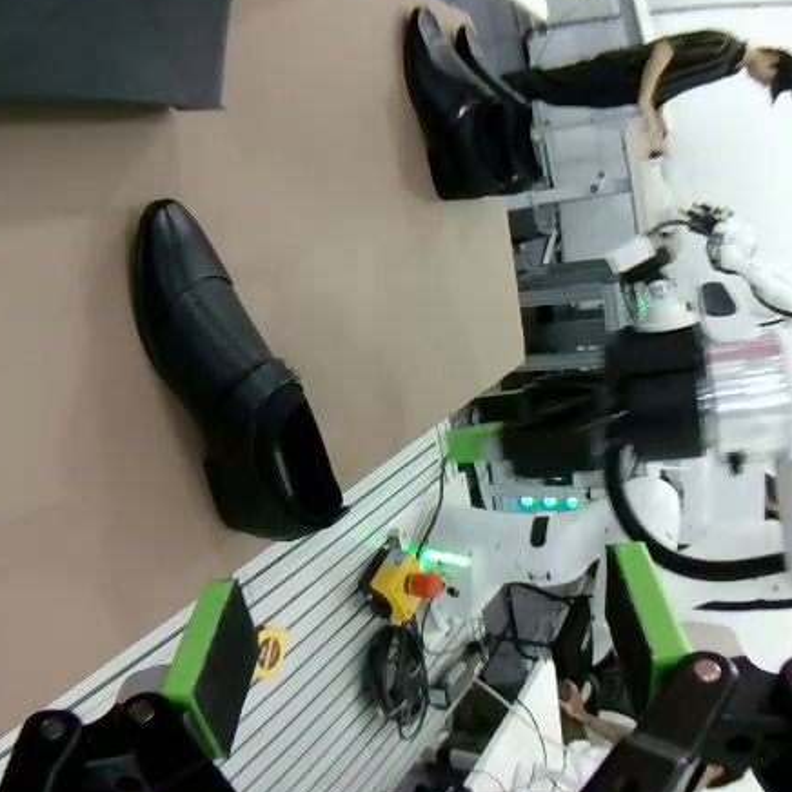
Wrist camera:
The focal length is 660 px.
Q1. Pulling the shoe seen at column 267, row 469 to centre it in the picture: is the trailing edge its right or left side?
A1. Left

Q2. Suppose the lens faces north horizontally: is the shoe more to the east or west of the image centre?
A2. West

